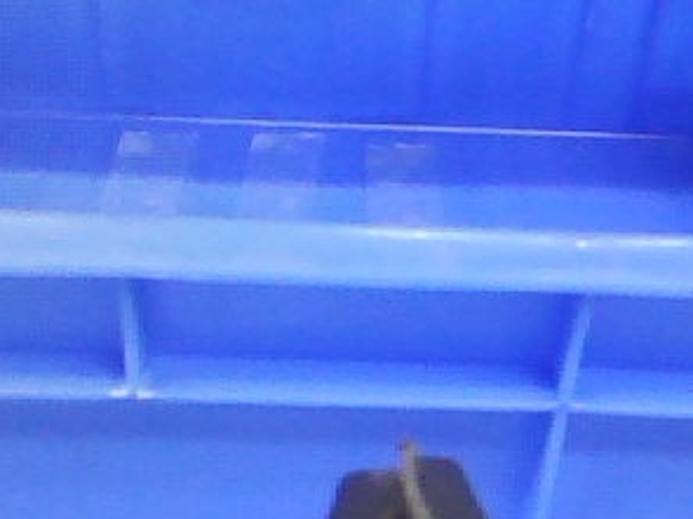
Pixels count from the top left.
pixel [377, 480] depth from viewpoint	109 millimeters
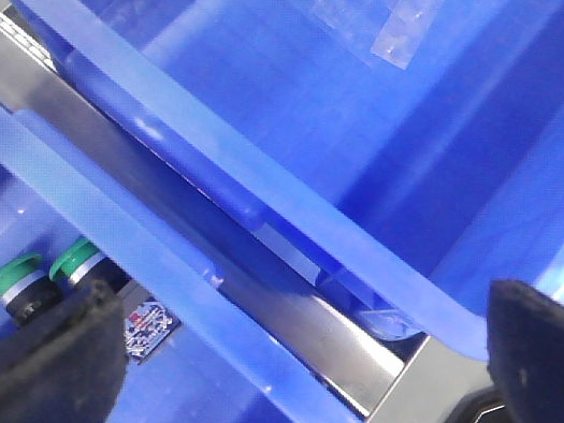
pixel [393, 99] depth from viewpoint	379 millimeters
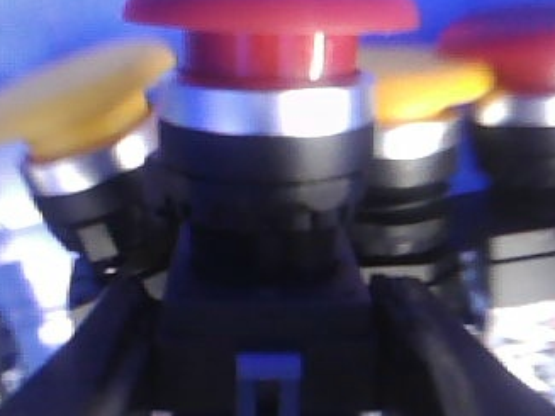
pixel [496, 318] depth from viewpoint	172 millimeters
